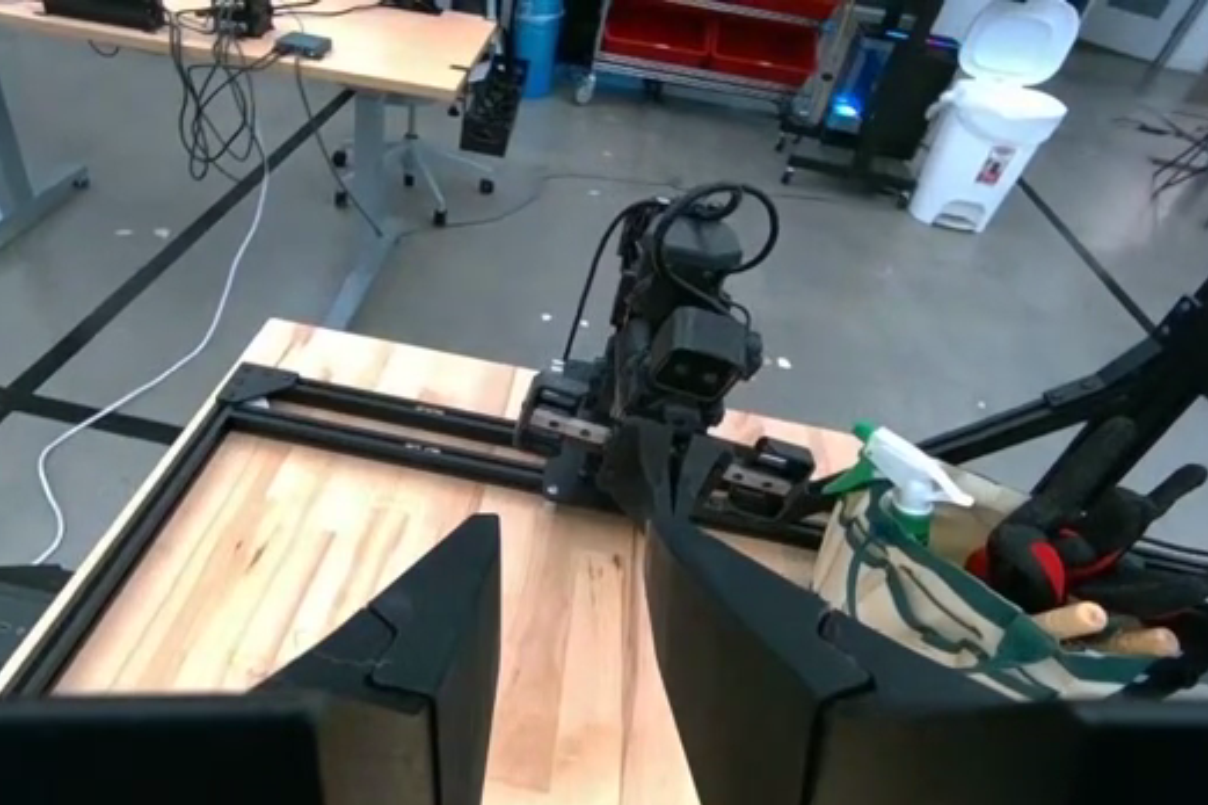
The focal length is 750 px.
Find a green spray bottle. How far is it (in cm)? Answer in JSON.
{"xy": [891, 460], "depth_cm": 54.4}
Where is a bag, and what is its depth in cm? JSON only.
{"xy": [903, 588], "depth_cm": 52.8}
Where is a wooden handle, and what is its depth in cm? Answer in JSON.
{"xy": [1072, 622], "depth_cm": 44.2}
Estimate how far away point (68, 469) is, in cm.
174.4
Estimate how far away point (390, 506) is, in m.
0.66
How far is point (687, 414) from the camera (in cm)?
45.5
